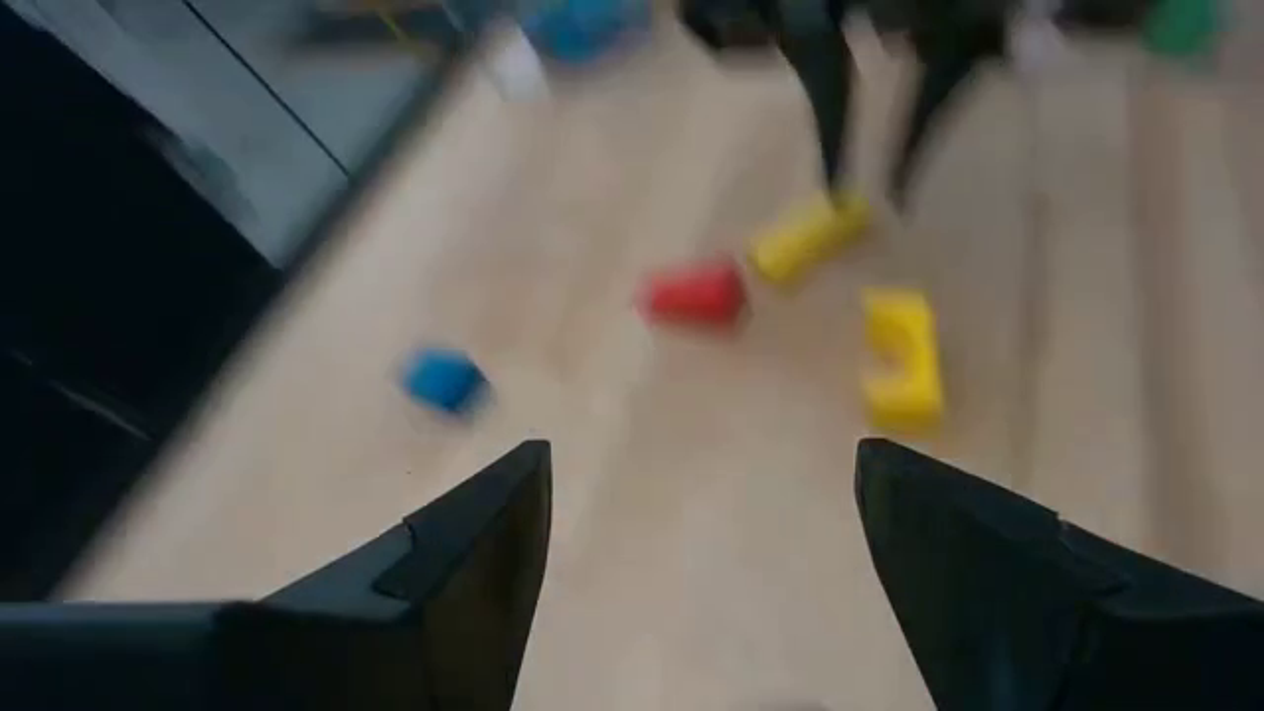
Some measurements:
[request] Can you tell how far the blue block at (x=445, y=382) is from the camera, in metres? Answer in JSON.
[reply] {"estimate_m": 0.365}
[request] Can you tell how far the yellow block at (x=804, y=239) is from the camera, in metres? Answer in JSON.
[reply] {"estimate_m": 0.366}
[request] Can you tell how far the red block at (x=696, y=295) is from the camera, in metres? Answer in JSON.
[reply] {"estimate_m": 0.354}
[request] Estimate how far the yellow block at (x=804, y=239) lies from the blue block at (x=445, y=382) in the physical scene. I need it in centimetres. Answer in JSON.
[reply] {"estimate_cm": 22.1}
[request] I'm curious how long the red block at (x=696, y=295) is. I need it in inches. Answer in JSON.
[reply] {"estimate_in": 2.2}
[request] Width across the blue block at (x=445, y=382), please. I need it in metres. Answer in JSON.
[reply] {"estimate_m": 0.041}
